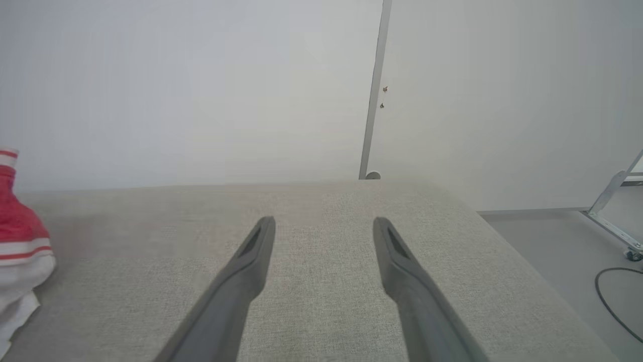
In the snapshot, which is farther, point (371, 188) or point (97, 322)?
point (371, 188)

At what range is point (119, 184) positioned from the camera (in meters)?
0.56

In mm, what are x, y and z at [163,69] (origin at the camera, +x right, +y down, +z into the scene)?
(-293, -208, 451)

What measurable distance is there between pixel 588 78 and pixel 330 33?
69.0 cm

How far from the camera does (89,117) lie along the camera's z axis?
0.47 m

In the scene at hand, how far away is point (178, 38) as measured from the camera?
43.0cm

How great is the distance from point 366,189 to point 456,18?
0.43 meters

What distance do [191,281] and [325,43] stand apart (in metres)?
0.45

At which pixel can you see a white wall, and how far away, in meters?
[201, 75], 0.467 meters

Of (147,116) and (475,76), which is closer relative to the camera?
(147,116)

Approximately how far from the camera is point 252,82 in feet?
1.60

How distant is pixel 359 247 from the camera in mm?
286

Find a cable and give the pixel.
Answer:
(601, 296)

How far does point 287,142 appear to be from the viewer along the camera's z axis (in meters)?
0.56

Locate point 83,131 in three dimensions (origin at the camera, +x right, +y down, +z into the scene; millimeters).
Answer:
(-485, -101, 486)

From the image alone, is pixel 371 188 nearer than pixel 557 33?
Yes

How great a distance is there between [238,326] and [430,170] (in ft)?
2.34

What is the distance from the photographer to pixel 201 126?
51.7cm

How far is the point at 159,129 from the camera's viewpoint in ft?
1.67

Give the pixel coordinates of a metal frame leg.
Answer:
[606,192]

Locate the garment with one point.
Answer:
(20,236)
